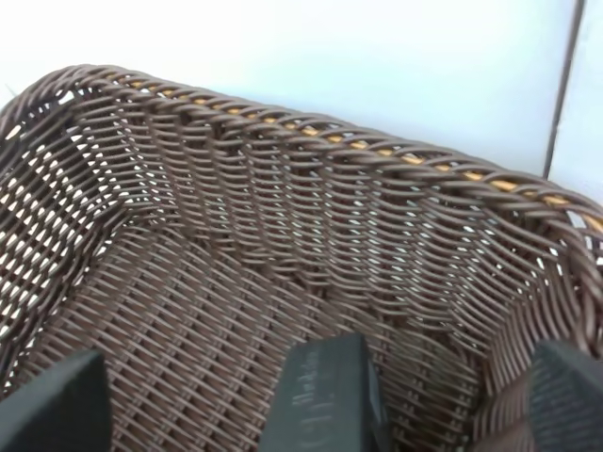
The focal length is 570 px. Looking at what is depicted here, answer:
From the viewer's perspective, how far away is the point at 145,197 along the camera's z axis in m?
0.337

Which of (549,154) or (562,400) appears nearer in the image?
(562,400)

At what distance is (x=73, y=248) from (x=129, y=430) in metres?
0.112

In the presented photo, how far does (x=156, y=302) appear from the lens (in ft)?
1.073

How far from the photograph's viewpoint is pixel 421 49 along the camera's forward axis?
0.244 metres

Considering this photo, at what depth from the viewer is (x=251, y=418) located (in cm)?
28.3

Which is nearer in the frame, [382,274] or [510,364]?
[510,364]

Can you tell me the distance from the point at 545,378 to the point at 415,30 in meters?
0.168

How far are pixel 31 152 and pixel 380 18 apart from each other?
0.192m

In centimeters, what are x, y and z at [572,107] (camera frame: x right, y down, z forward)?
(11.1, -5.0, 23.3)

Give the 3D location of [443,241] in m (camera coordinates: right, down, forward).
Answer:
(0.062, 0.005, 0.248)

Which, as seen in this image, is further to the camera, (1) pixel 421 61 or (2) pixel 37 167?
(2) pixel 37 167

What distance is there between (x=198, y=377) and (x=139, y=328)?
4.7 centimetres

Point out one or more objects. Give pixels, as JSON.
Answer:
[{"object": "bottle", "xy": [320, 400]}]

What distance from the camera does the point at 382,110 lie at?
0.288m

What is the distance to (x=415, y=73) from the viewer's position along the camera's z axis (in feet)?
0.845

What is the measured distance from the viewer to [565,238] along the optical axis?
8.30 inches

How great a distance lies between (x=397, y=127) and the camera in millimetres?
293
